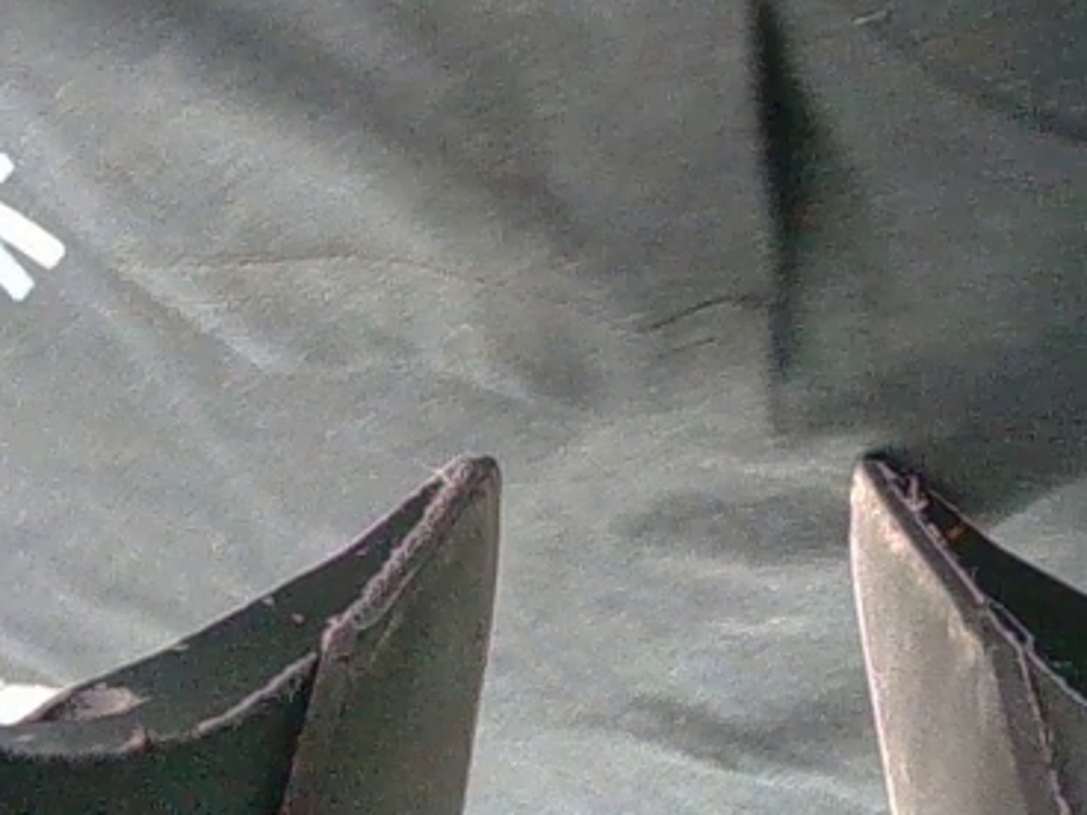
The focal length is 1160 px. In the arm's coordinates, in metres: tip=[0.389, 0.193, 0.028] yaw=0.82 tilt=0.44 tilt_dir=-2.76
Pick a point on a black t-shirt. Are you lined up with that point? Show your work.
Black t-shirt: pixel (323, 57)
Where the gripper would land: (705, 431)
Error right in the picture ≈ -0.043 m
Error up in the picture ≈ 0.052 m
Picture right, in the arm's axes = (cos(yaw), sin(yaw)) = (cos(0.82), sin(0.82)) = (0.682, 0.731)
Picture up, in the arm's axes = (-sin(yaw), cos(yaw)) = (-0.731, 0.682)
Move = error right × picture right + error up × picture up = -0.043 × (0.682, 0.731) + 0.052 × (-0.731, 0.682) = (-0.067, 0.004) m
New position = tip + move = (0.389, 0.193) + (-0.067, 0.004) = (0.322, 0.197) m
Length of the move = √((-0.067)² + 0.004²) = 0.067 m
Lined up (within 0.02 m)? 0.067 ≥ 0.02, so no
